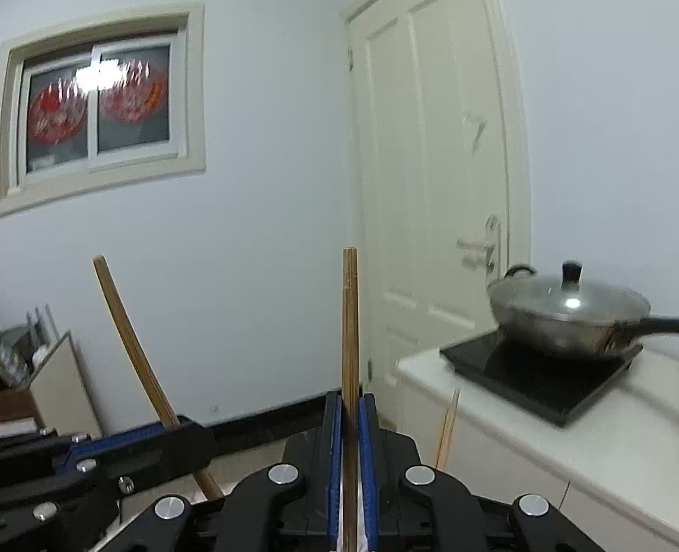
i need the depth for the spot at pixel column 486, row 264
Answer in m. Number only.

1.038

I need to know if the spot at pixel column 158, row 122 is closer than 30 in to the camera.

no

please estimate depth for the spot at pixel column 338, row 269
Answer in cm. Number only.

176.6

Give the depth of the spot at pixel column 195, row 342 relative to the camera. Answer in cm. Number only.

151.8

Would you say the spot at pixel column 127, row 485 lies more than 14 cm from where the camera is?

no

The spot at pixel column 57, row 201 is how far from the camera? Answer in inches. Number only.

46.4

